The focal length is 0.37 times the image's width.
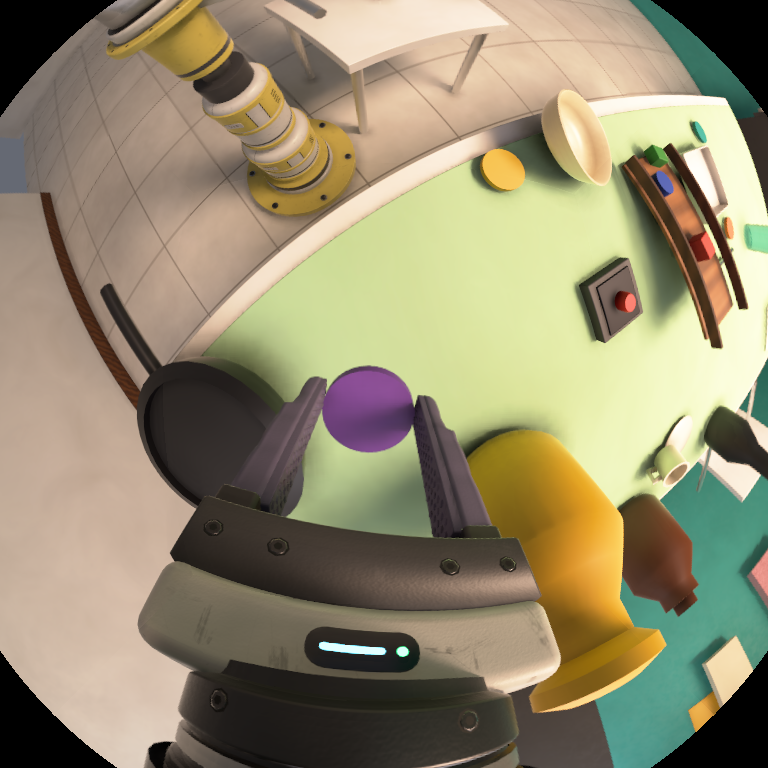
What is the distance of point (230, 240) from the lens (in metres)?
0.915

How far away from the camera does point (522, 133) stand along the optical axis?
9.00 inches

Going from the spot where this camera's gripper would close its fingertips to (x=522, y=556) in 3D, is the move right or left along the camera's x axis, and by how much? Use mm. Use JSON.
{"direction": "right", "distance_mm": 42}

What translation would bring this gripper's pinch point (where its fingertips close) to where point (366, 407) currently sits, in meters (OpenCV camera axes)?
(-0.002, 0.004, -0.008)

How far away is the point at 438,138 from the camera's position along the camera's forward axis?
2.549 feet

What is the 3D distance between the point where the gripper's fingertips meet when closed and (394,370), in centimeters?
17.7

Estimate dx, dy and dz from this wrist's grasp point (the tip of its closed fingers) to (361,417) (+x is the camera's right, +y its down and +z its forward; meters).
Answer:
(-0.005, 0.010, -0.005)

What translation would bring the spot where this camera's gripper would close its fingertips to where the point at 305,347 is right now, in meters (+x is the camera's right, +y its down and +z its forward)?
(-0.087, -0.053, 0.162)

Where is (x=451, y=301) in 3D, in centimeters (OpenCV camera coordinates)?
(7.8, -9.6, 31.1)

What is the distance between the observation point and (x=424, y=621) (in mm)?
38

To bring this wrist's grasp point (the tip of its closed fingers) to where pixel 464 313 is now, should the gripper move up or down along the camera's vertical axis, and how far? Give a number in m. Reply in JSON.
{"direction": "up", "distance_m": 0.092}

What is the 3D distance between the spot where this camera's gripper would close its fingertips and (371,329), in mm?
171

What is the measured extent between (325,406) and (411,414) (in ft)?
0.164

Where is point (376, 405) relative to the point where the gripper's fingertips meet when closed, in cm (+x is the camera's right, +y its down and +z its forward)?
(0.4, 0.3, -0.8)

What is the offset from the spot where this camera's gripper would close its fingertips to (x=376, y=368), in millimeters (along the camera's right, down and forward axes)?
(4, -18, -11)

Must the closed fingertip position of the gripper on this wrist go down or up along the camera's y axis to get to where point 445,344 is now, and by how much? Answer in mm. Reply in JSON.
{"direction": "up", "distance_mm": 56}

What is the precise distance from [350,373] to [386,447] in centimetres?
5.2

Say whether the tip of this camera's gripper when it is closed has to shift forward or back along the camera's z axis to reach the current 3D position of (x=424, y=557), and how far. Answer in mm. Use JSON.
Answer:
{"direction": "back", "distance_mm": 114}

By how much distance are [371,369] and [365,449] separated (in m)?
0.052

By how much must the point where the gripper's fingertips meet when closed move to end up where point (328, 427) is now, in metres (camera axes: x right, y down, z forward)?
(-0.025, 0.017, -0.003)
